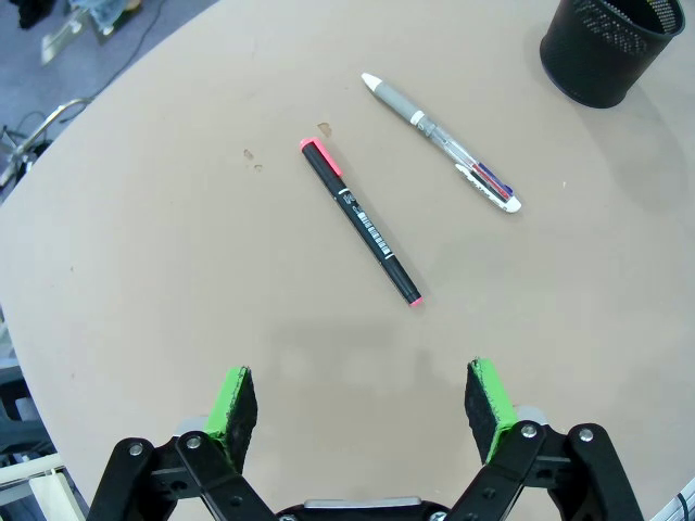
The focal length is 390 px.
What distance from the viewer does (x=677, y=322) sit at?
210mm

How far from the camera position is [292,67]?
0.905 feet

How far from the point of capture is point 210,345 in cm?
25.9

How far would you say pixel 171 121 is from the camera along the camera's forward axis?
0.940 ft

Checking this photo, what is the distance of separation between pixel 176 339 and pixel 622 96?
37.9cm

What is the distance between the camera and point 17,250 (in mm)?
302

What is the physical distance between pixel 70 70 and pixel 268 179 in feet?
6.738

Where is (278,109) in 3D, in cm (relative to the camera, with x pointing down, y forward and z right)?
(-11.6, 27.3, -5.1)

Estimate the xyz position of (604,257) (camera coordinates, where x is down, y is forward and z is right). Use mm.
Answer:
(-6, 225, 172)

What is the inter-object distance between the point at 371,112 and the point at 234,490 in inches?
9.75

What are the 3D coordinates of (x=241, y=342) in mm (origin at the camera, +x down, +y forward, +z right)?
(51, 256, -71)

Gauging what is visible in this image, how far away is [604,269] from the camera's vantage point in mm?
224

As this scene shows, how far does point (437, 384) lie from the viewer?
0.765 feet

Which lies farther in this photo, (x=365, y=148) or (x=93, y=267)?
(x=93, y=267)

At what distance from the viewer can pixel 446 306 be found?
0.238 meters

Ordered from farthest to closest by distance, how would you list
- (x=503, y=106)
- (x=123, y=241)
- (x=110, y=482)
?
(x=123, y=241), (x=503, y=106), (x=110, y=482)

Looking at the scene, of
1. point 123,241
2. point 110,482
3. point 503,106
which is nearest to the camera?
point 110,482

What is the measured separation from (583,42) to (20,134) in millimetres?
2315

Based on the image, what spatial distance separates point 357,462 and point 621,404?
0.185m

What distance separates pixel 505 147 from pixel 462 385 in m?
0.160

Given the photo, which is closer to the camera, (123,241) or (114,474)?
(114,474)

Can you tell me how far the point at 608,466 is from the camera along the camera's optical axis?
73mm

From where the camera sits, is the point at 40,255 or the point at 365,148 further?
the point at 40,255
